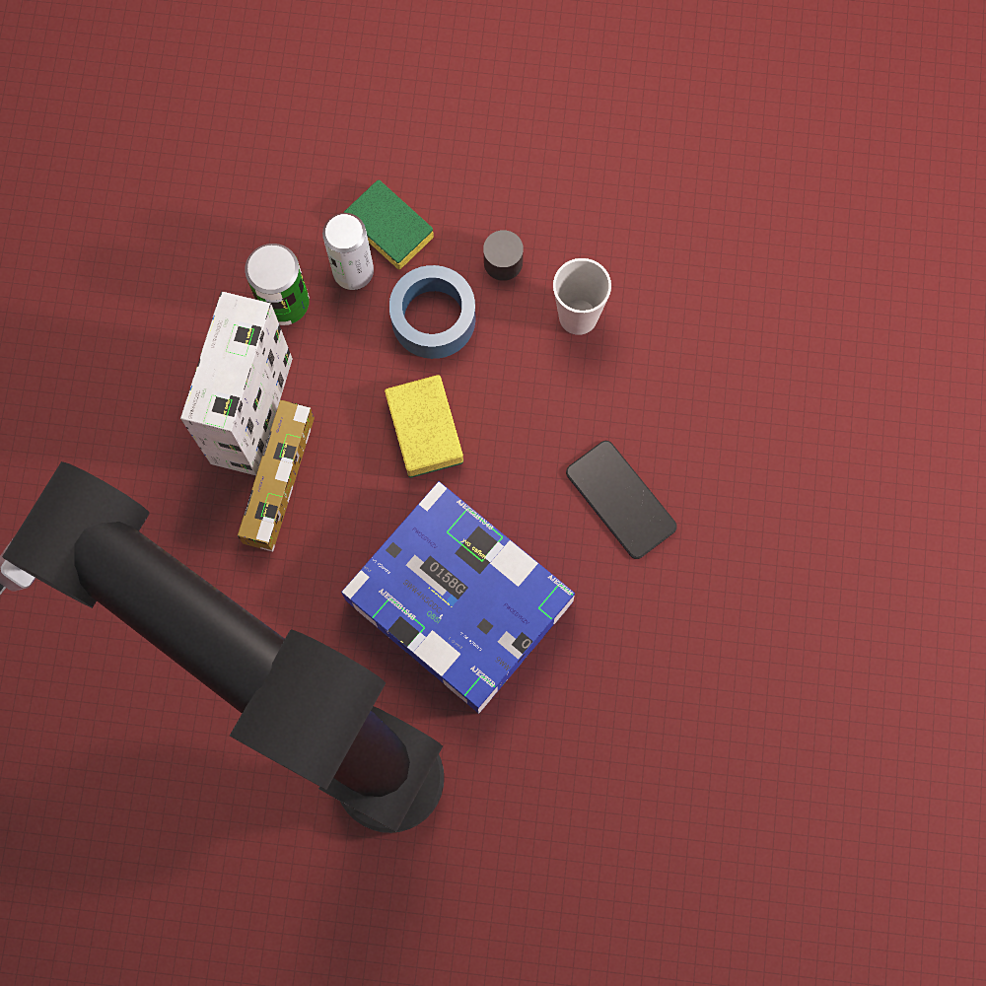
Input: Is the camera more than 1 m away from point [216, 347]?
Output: yep
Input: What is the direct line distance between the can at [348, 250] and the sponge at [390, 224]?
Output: The real-world distance between the can at [348, 250] and the sponge at [390, 224] is approximately 0.14 m.
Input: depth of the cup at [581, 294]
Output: The camera is separated from the cup at [581, 294] by 2.13 m.
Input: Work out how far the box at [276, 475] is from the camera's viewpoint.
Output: The z-distance from the camera to the box at [276, 475] is 2.05 m.
